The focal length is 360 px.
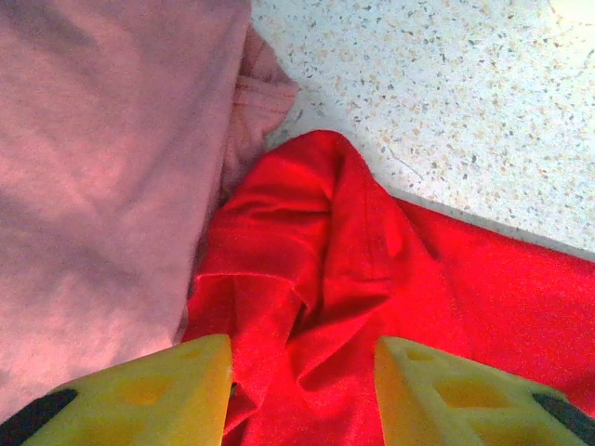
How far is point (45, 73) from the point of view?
142mm

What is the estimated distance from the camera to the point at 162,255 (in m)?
0.164

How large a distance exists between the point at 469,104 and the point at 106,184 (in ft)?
0.654

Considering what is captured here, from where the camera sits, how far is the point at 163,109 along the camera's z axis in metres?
0.154

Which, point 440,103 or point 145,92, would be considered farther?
point 440,103

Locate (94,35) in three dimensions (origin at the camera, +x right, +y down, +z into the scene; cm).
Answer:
(-8.2, -7.6, 14.5)

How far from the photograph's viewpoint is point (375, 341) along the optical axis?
0.200 m

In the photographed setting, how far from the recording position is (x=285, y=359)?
18.7 centimetres

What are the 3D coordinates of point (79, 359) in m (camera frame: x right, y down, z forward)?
(-0.100, 0.063, 0.165)

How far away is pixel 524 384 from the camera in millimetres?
65

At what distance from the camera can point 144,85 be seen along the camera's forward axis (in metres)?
0.152

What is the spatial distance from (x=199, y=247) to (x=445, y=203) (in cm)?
14.5

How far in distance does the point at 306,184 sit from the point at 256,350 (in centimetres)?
8.3

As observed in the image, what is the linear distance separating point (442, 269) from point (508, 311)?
59mm

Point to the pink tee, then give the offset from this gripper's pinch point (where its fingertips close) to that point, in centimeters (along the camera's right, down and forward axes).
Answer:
(94, 186), offset (-8.9, -5.0, 6.3)

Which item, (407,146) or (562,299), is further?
(562,299)

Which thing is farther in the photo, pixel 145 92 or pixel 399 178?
pixel 399 178

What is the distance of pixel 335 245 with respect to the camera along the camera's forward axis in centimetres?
17.8
